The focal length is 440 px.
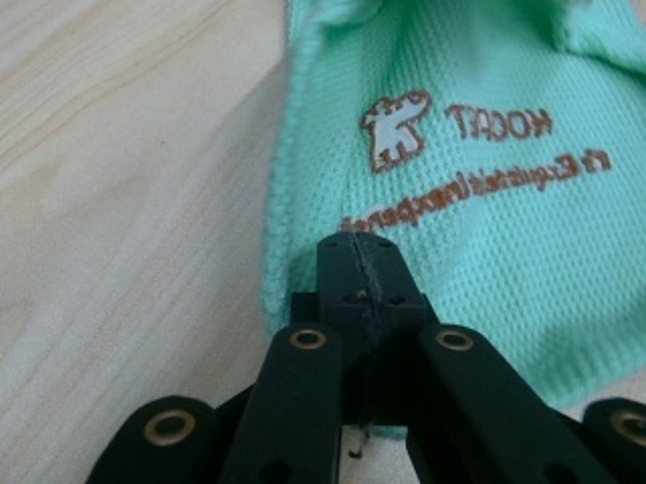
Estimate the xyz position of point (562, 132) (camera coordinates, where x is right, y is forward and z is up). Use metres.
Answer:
(0.068, 0.125, 0.031)

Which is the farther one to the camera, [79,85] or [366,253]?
[79,85]

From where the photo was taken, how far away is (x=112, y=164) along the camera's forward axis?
11.9 cm

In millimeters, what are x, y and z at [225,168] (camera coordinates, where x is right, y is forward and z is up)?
(-28, 123, 21)

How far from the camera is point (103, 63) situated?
12.9 centimetres

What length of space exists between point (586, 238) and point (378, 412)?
7.1 cm

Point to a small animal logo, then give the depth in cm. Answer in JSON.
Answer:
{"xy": [396, 130], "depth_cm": 11.4}

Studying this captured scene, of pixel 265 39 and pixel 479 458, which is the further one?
pixel 265 39

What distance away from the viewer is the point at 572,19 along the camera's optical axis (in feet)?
0.448

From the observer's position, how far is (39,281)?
107mm

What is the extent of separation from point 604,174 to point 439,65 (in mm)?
54

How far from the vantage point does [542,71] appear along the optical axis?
0.135m

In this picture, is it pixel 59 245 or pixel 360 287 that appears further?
pixel 59 245

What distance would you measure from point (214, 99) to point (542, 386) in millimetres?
114

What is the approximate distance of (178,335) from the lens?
0.107 meters

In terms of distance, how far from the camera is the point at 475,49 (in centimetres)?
12.9

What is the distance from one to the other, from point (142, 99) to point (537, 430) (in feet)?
0.412

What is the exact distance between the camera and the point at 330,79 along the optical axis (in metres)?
0.118
